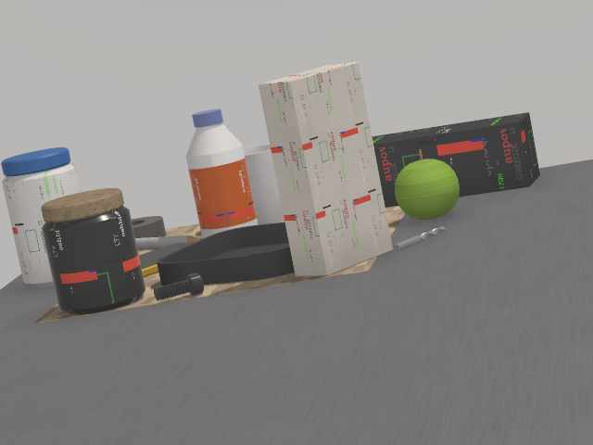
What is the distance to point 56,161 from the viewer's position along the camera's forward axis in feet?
6.418

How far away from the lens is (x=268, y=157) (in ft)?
6.822

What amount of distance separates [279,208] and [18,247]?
286mm

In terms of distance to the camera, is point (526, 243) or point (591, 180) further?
point (591, 180)

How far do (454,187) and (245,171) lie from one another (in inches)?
9.30

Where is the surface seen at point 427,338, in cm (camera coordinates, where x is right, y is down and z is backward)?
(9.3, 8.3, -143.5)

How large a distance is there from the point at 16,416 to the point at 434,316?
31.6 centimetres

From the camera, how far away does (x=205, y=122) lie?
2.029 meters

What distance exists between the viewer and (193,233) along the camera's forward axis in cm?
213.8

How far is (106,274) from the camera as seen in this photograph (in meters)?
1.773

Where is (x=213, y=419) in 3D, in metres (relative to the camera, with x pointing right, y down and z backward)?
(-0.054, 0.129, -1.321)

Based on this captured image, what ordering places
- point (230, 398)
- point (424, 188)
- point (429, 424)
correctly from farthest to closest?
point (424, 188)
point (230, 398)
point (429, 424)

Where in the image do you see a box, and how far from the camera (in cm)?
(326, 169), 174.7 cm

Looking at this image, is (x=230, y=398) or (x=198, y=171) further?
(x=198, y=171)

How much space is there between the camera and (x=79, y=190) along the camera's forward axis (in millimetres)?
1981

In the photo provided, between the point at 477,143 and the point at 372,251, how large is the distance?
0.919 ft

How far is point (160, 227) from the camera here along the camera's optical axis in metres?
2.146

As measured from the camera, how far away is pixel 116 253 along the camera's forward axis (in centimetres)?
177.7
